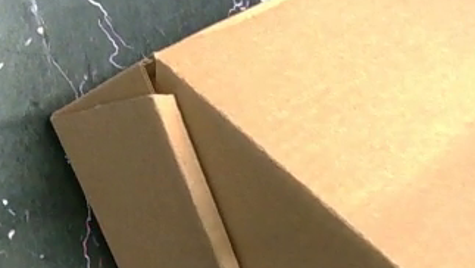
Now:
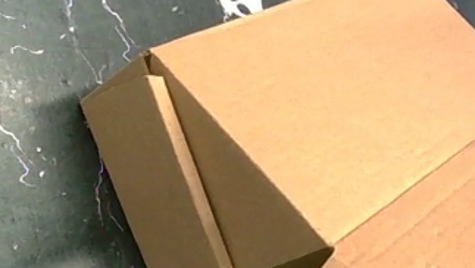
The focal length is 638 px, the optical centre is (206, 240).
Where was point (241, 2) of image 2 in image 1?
out of view
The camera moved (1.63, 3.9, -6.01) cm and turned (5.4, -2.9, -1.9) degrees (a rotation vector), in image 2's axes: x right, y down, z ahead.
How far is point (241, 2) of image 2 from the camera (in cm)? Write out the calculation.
Match in image 1: out of view, so can't triangulate
Estimated depth ≈ 30.9 cm
